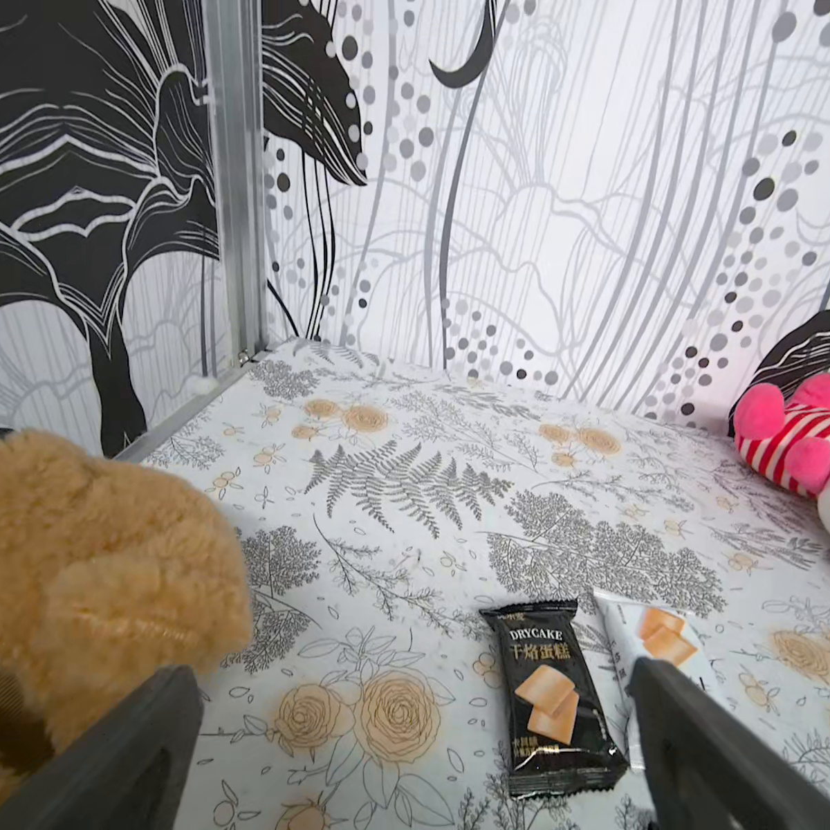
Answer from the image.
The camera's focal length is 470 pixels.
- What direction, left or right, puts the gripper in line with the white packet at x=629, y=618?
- Right.
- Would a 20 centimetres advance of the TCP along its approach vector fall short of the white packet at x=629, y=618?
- No.
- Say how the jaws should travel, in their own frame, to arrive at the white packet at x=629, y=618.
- Right: 12.3 centimetres; down: 12.1 centimetres; forward: 12.1 centimetres.
